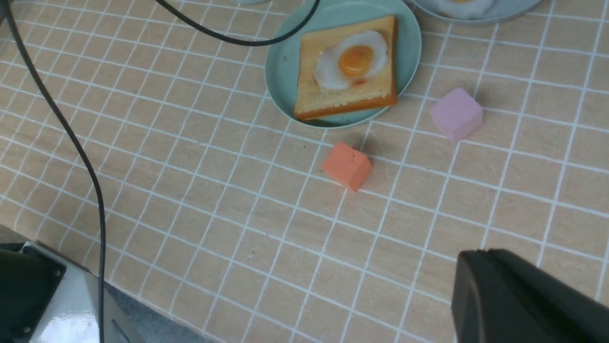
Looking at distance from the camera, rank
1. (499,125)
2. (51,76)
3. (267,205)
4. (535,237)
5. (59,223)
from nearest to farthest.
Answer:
(535,237) → (499,125) → (267,205) → (59,223) → (51,76)

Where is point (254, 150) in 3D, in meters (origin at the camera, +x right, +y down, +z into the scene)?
(-0.072, -0.035, 0.524)

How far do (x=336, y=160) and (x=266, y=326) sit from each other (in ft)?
0.61

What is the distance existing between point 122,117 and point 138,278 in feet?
0.78

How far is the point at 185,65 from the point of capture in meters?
0.61

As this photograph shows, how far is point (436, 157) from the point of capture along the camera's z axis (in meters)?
0.45

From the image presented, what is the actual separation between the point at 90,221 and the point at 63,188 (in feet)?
0.26

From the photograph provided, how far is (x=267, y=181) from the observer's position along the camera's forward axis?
0.50m

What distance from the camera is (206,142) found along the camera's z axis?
552mm

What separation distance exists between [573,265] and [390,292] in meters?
0.16

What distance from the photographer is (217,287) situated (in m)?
0.48

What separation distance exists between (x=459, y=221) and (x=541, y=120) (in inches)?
5.06

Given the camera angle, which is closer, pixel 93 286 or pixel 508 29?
pixel 508 29

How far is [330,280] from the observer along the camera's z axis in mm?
442

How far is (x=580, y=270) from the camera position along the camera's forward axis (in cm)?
37.4

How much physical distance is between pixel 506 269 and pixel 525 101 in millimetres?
393

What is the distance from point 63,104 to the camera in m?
0.67

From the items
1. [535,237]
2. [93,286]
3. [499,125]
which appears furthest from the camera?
[93,286]

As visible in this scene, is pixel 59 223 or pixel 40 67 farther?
pixel 40 67

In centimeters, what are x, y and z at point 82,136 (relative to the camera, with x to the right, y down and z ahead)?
(-33.7, -6.2, 63.2)

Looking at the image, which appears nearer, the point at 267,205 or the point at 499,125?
the point at 499,125

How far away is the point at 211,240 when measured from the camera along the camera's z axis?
503 millimetres

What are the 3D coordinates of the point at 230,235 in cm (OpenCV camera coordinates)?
(-9.5, 6.5, 49.7)
